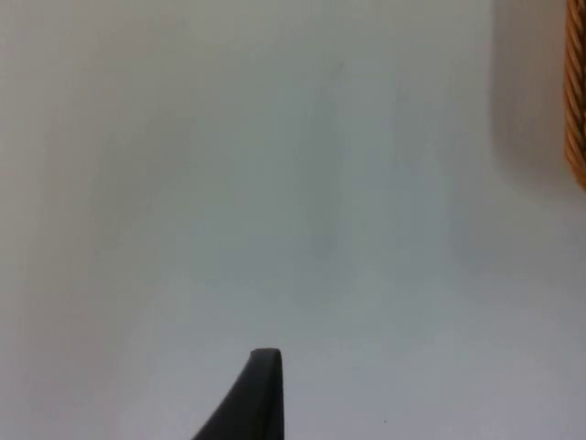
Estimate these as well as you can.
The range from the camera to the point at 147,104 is 358 millimeters.
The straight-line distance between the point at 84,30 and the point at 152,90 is 59 millimeters.
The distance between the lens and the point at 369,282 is 343 millimeters.
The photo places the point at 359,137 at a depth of 352 millimeters.
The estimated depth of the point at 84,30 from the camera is 364 millimeters.
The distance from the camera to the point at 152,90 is 359 millimeters.
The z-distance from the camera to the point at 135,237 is 350 millimeters.
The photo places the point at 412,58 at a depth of 356 millimeters.
